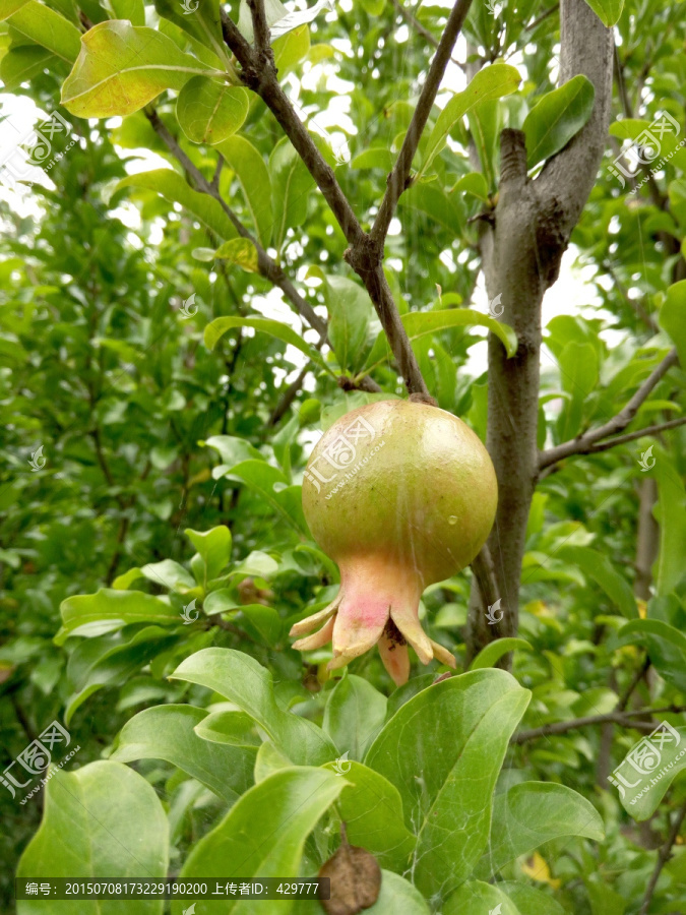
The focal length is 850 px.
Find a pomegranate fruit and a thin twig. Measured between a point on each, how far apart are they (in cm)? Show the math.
Pomegranate fruit: pixel (392, 525), depth ~ 23.4 cm
Thin twig: pixel (241, 229), depth ~ 37.5 cm
Offset in the image plane ~ 13.3 cm
Depth offset = 37.5 - 23.4 = 14.1 cm
Straight-line distance = sqrt(offset in the image plane**2 + depth offset**2) = sqrt(13.3**2 + 14.1**2) = 19.4 cm
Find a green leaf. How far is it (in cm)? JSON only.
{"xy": [450, 768], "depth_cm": 22.6}
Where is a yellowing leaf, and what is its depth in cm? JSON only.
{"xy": [125, 70], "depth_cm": 24.7}
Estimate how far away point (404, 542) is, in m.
0.24
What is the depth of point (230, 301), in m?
0.50
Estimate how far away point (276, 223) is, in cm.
36.3
